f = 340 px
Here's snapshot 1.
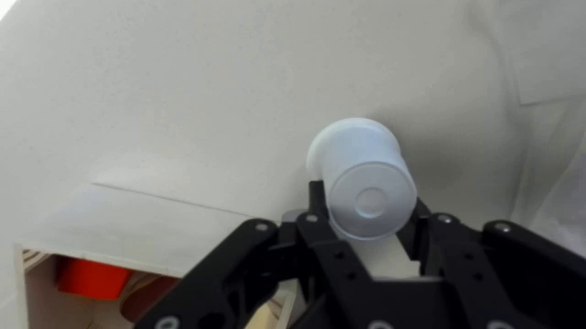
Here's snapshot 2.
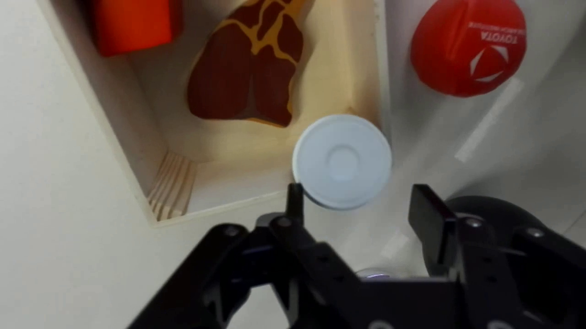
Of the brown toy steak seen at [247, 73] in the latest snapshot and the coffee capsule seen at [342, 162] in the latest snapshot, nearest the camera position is the coffee capsule.
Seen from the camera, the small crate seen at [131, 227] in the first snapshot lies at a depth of 17.7 cm.
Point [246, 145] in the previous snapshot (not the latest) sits 19.6 cm from the camera.
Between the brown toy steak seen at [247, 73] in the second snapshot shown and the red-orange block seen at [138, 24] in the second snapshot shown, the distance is 6.2 cm.
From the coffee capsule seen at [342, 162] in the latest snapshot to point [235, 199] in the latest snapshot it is 6.6 cm.
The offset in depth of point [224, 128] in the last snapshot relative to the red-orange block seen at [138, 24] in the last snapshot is 6.8 cm.
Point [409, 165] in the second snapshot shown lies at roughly 25.7 cm from the camera.
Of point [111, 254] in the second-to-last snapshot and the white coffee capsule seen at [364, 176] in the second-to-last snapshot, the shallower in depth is the white coffee capsule seen at [364, 176] in the second-to-last snapshot.
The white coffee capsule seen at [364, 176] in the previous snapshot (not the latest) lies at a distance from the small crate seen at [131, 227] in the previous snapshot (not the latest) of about 12.6 cm.
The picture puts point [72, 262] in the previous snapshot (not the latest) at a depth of 18.4 cm.
